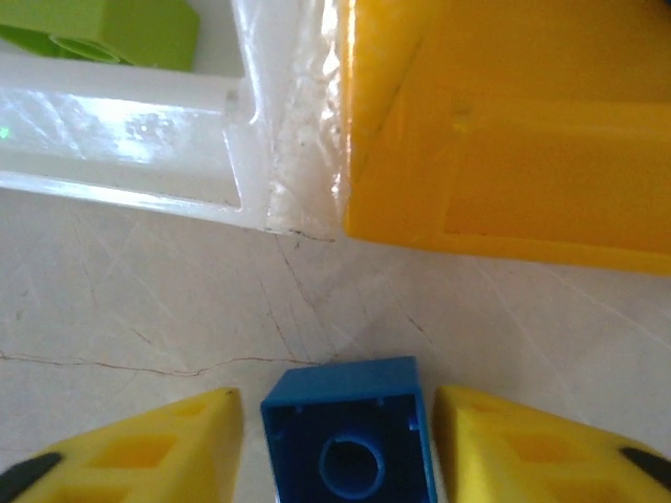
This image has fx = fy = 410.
How far apart sideways are the gripper tips and the orange-yellow plastic bin at (503, 157), and in what direction? A rough figure will do.

0.02 m right

whats the distance gripper tips -> the white translucent plastic bin at (127, 126)
A rough figure will do.

0.07 m

Quick one: fingertip distance to the small blue plastic lego brick at (351, 445)? A rough figure will do.

0.01 m

